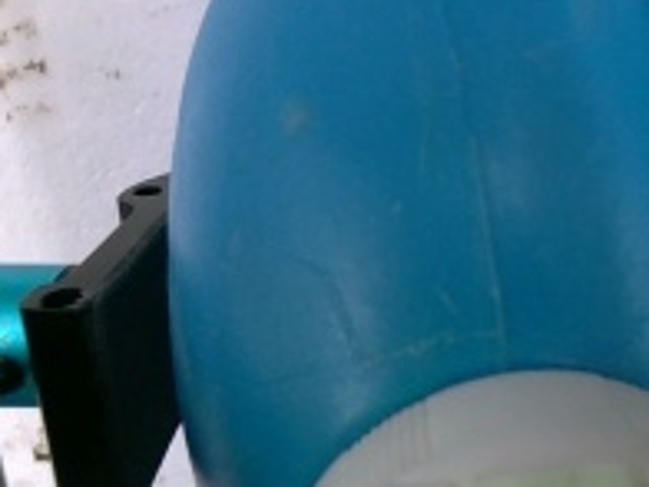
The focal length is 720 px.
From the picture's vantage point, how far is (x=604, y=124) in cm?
6.7

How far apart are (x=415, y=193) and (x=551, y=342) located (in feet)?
0.060

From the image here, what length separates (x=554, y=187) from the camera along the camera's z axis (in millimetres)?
66

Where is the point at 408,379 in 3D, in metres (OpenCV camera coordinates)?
(0.008, 0.012, 0.064)

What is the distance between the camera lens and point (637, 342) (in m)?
0.064

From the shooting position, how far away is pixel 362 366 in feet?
0.212

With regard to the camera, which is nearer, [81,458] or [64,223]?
[81,458]

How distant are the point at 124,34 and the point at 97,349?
15.0cm

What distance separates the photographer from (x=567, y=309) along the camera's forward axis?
6.4 cm

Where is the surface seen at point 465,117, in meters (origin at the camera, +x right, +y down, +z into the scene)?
(0.014, -0.012, 0.067)

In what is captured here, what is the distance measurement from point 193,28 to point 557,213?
164mm

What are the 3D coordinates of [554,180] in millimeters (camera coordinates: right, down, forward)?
(22, -6, 66)

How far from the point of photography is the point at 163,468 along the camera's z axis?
25.7 cm

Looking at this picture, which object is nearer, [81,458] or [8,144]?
[81,458]

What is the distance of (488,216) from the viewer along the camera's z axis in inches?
2.57

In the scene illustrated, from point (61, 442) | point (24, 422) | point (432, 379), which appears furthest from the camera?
point (24, 422)

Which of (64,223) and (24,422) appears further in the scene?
(24,422)

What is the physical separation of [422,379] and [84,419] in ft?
0.130

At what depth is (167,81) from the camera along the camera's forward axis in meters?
0.212

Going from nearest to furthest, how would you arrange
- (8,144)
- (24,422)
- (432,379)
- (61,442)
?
(432,379), (61,442), (8,144), (24,422)

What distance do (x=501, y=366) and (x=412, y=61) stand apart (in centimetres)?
3.0

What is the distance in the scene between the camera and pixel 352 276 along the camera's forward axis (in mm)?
66
